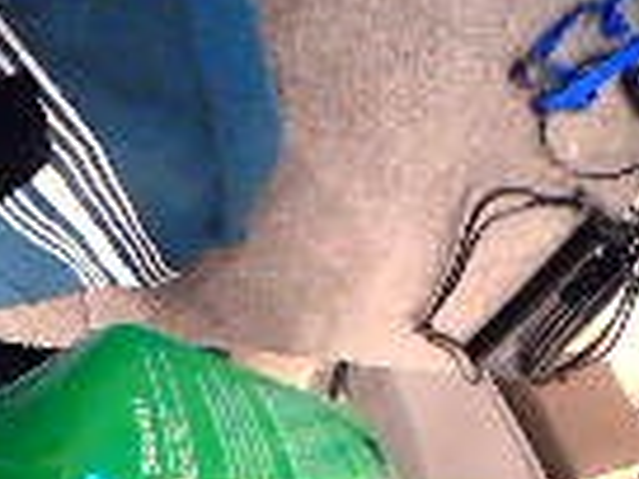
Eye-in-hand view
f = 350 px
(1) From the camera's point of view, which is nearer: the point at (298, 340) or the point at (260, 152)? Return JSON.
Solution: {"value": "point at (260, 152)"}
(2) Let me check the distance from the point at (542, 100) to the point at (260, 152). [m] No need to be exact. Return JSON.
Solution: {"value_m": 0.16}
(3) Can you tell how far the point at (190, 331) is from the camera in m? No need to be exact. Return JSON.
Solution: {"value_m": 0.23}
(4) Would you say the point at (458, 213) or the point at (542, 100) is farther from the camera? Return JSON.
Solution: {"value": "point at (458, 213)"}
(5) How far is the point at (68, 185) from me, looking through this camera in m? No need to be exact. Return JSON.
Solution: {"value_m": 0.13}
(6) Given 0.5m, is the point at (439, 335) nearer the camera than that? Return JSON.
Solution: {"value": true}
